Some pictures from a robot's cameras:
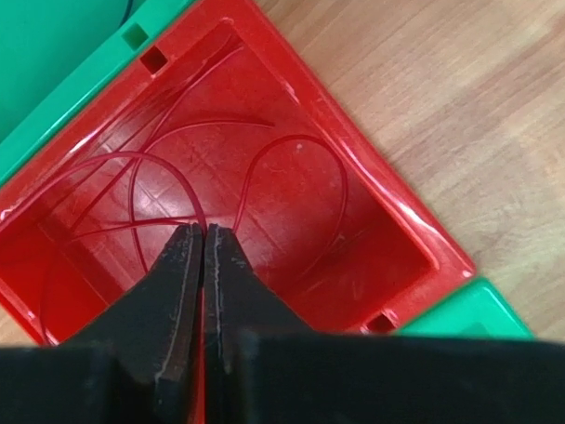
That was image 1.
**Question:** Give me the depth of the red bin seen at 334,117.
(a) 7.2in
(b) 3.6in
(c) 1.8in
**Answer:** a

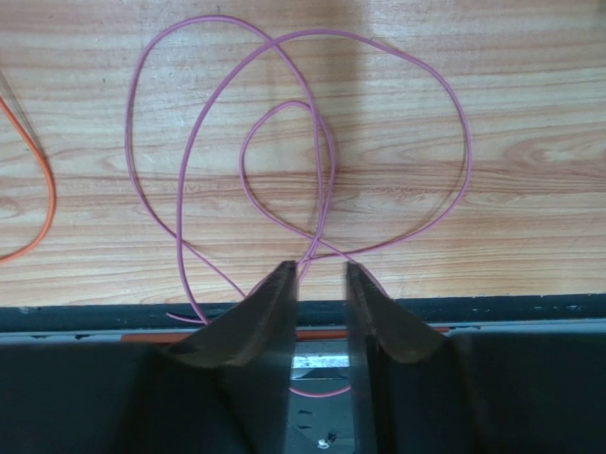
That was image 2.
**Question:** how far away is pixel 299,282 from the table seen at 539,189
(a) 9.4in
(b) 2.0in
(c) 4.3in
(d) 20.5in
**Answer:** c

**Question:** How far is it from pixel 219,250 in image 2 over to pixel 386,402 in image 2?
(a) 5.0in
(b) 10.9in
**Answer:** a

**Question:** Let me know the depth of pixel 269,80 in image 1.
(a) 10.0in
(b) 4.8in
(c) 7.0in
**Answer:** a

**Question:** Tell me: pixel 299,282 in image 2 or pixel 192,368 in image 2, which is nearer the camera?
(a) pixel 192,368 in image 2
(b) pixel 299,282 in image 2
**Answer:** a

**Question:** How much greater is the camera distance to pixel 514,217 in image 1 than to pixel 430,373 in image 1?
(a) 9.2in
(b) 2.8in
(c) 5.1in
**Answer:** a

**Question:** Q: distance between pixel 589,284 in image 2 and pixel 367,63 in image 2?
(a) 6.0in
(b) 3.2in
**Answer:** a

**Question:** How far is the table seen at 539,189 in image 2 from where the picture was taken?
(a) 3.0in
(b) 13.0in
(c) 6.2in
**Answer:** c

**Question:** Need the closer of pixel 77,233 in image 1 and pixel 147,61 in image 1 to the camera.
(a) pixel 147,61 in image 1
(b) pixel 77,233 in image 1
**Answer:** a

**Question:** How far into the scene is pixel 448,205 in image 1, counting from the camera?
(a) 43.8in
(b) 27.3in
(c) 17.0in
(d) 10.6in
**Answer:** d

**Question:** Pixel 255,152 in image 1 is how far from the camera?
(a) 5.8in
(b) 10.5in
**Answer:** b

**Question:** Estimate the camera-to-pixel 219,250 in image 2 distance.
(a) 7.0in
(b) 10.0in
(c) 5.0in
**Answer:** a

